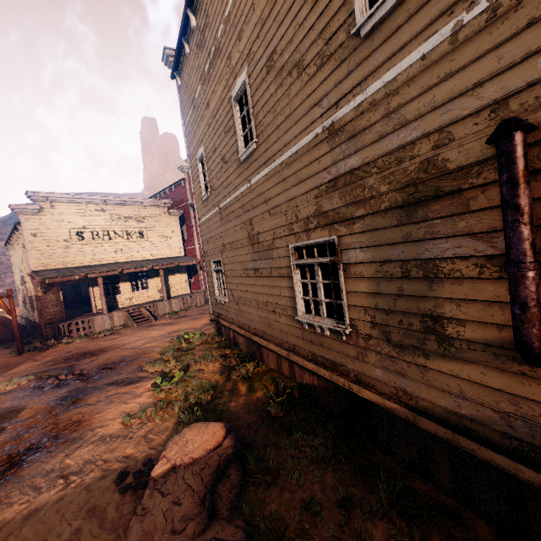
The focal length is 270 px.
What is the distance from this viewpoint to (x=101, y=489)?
4.14 metres

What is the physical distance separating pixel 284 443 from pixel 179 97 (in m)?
13.0

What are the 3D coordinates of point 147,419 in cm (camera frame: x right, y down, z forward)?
(-272, 330, 598)

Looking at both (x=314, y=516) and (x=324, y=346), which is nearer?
(x=314, y=516)

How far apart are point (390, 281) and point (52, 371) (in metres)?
12.5

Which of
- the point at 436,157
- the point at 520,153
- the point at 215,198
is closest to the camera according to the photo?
the point at 520,153

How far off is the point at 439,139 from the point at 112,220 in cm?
2130

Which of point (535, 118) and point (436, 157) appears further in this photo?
point (436, 157)

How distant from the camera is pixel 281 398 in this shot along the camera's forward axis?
5.50m

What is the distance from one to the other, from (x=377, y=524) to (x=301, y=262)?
146 inches

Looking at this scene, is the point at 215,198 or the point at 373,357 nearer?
the point at 373,357

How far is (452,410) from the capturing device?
118 inches

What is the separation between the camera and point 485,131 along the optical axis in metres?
2.38

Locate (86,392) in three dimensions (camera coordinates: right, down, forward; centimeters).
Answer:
(-536, 356, 788)

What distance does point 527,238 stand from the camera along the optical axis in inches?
75.9

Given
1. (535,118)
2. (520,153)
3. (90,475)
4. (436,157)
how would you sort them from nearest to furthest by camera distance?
(520,153)
(535,118)
(436,157)
(90,475)

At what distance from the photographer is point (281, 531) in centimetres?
312

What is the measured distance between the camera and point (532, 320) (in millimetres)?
1963

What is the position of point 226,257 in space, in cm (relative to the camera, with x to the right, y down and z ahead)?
(-145, -44, 902)

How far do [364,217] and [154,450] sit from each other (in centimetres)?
531

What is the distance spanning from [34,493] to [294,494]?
4.13 meters

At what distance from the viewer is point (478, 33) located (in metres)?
2.32

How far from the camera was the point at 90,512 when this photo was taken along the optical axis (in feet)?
12.4
